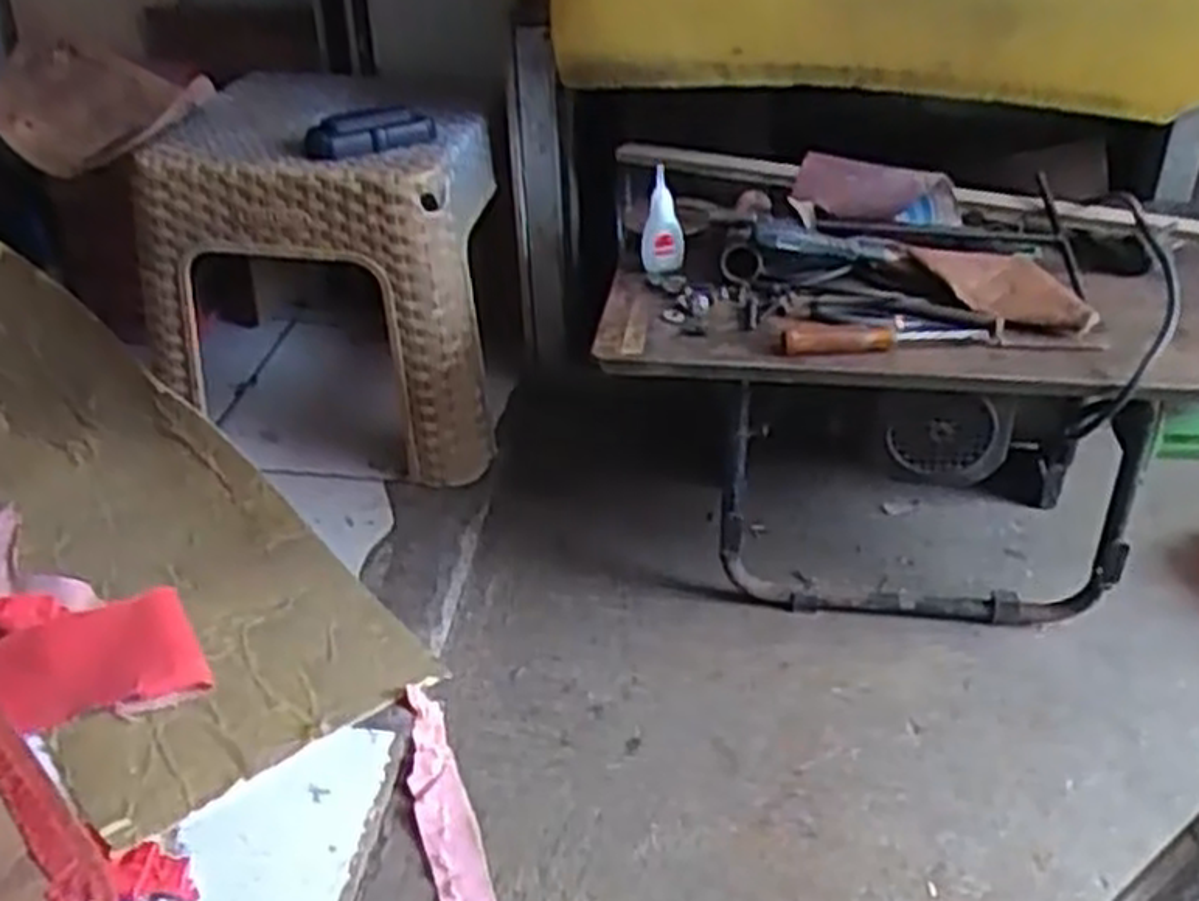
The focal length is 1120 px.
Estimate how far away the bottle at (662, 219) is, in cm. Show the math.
Edge pixels: (662, 164), (656, 275)
True span ~ 8.8 cm
Span in the image = sqrt((662 - 656)**2 + (275 - 164)**2) = 111 px
Depth = focal length * true span / span in the image = 1120 * 8.8 / 111 = 88.8 cm
